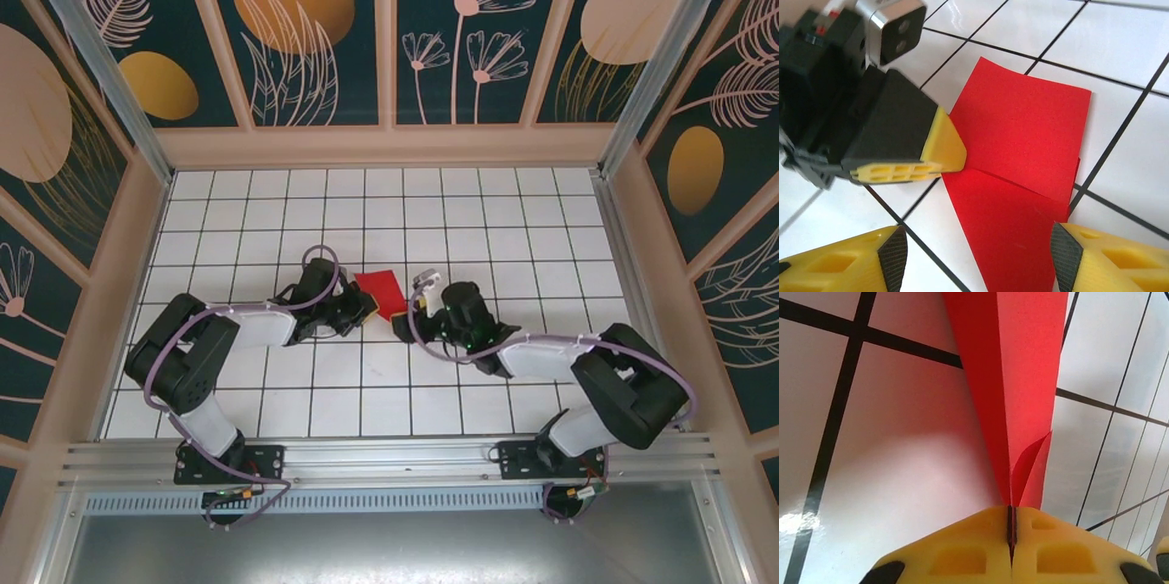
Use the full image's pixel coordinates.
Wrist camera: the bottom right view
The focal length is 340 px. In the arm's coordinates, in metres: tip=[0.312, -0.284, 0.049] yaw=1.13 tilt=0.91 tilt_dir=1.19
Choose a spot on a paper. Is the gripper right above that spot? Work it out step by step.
Paper: at (1008, 319)
Going straight down, the gripper lands at: (920, 471)
Offset right in the picture ≈ 0.032 m
Offset up in the picture ≈ 0.048 m
Picture right, in the arm's axes = (cos(yaw), sin(yaw)) = (cos(1.13), sin(1.13)) = (0.427, 0.904)
Picture up, in the arm's axes = (-sin(yaw), cos(yaw)) = (-0.904, 0.427)
Move = offset right × picture right + offset up × picture up = 0.032 × (0.427, 0.904) + 0.048 × (-0.904, 0.427) = (-0.030, 0.049) m
New position = tip + move = (0.312, -0.284) + (-0.030, 0.049) = (0.282, -0.235) m
Distance to move = √((-0.030)² + 0.049²) = 0.057 m
Lined up (within 0.02 m)? 0.057 ≥ 0.02, so no
